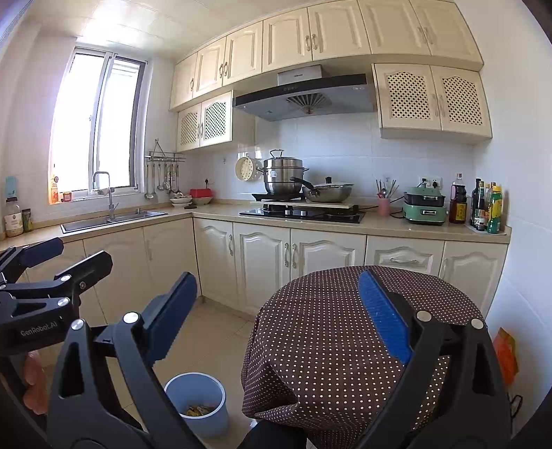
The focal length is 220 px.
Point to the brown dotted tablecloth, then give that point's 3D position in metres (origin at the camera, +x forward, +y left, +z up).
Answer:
(332,333), at (0.389, -0.114, -0.223)

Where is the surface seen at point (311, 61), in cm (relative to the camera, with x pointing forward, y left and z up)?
(105.0, -22.0, 101.1)

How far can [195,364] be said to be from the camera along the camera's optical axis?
101.3 cm

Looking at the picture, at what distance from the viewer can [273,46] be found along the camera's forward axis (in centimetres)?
113.6

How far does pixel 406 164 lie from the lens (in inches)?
49.88

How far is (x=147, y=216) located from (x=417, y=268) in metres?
1.72

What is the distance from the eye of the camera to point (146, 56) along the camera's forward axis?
1.41 metres

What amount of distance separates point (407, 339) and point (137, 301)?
1.53 m

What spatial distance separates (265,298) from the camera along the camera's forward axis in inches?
53.50

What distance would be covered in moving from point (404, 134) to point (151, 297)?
79.17 inches

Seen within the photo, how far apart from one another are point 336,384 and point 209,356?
1126 millimetres

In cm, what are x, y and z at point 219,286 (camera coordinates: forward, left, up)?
(156.1, 42.7, -47.3)

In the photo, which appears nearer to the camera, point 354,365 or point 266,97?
point 354,365

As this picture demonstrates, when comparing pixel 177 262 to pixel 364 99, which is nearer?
pixel 364 99

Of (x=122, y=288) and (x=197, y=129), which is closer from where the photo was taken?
(x=122, y=288)

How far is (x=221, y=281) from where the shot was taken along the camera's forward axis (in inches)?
60.54

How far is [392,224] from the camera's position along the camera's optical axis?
3.273ft

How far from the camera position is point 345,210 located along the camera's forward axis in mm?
1305
